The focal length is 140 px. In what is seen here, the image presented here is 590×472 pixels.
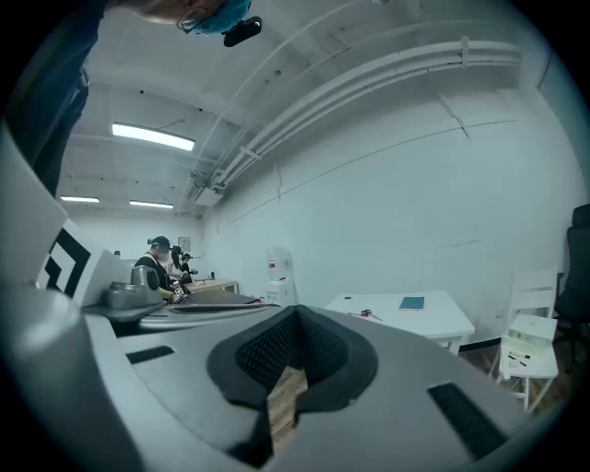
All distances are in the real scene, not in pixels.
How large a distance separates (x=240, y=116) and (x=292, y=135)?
3.371 feet

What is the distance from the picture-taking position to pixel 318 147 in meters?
1.736

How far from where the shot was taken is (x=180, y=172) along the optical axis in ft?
8.720

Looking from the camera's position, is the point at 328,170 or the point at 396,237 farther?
the point at 328,170

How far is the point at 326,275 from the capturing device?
1626 mm

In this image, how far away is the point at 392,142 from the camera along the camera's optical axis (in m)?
1.141

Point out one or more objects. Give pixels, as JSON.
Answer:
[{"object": "desk", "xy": [433, 321]}]

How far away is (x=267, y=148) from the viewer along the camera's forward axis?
185.5 centimetres

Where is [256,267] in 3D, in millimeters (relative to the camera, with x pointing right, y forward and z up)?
(-728, 2506, -582)

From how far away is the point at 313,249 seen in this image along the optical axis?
5.775ft

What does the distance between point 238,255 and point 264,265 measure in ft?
3.018

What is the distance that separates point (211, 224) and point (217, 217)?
531mm

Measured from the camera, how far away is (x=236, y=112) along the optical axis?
1.820m

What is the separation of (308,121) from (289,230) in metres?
1.479

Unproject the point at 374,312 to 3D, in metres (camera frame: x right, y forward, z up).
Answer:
(0.494, 0.740, -0.479)

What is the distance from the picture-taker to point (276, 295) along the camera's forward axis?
1.754 metres

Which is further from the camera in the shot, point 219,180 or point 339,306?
point 219,180

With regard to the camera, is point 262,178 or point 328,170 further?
point 262,178
